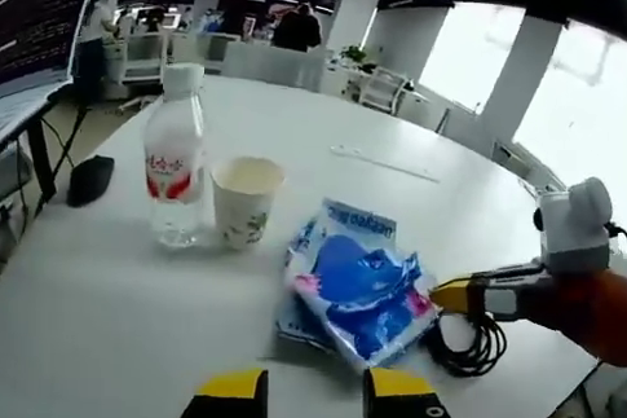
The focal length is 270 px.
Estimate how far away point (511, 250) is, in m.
0.50
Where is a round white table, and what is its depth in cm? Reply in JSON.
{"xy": [87, 319], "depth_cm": 16.7}
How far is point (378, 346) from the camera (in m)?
0.21
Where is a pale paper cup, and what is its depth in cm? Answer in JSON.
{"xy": [244, 199], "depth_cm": 22.2}
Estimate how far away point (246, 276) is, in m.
0.26
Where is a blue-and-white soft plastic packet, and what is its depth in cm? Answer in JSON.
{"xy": [357, 282], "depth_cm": 25.6}
